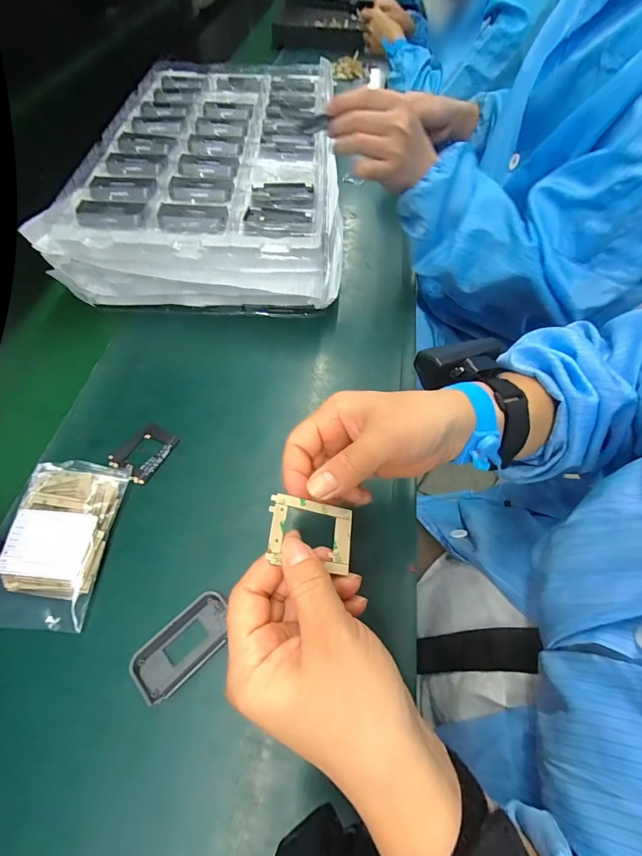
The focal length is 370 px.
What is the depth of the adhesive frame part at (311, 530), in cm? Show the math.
Opposite edges: (269, 529), (351, 543)
True size ~ 4.9 cm
Apparent size = sqrt((351 - 269)**2 + (543 - 529)**2) = 83 px
Distance = focal length * true size / apparent size = 370 * 4.9 / 83 = 21.8 cm
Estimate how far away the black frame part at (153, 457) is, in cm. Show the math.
Opposite edges: (171, 434), (132, 483)
True size ~ 6.1 cm
Apparent size = sqrt((171 - 132)**2 + (483 - 434)**2) = 63 px
Distance = focal length * true size / apparent size = 370 * 6.1 / 63 = 35.8 cm
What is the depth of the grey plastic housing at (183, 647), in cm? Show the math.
Opposite edges: (136, 686), (226, 602)
True size ~ 9.1 cm
Apparent size = sqrt((226 - 136)**2 + (686 - 602)**2) = 123 px
Distance = focal length * true size / apparent size = 370 * 9.1 / 123 = 27.4 cm
